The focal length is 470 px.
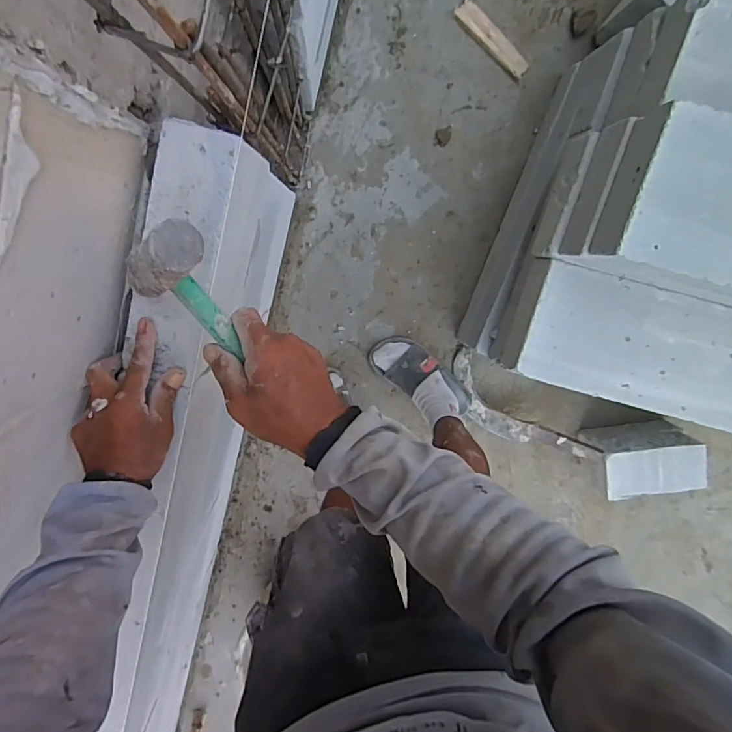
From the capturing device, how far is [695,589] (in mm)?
1305

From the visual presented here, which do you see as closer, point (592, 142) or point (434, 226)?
point (592, 142)

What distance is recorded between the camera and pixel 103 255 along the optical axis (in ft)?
1.32

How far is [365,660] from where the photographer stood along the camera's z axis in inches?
20.43

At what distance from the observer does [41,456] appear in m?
0.39

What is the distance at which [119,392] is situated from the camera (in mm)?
412

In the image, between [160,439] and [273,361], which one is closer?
[273,361]

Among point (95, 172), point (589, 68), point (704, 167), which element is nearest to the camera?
point (95, 172)

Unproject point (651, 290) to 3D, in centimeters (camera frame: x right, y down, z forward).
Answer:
(45.8, -12.8, 80.2)

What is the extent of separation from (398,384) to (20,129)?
905 mm

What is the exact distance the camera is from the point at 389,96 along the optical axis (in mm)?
975

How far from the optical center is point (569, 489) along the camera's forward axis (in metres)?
1.24

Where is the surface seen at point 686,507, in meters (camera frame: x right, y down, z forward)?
(0.769, 0.334, 1.267)

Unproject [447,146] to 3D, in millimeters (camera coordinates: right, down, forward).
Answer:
(173, -485, 1008)

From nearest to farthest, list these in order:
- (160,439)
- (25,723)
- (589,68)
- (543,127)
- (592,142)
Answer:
(25,723) < (160,439) < (592,142) < (589,68) < (543,127)

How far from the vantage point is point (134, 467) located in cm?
40.5

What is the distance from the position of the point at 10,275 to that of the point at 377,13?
38.67 inches

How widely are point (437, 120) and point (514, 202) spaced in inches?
9.62

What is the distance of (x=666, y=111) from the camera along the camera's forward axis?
609 millimetres

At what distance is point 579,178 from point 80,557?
2.671 ft

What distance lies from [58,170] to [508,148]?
3.123 ft

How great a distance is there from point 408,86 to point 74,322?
88.6 cm

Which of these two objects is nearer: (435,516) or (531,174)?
(435,516)
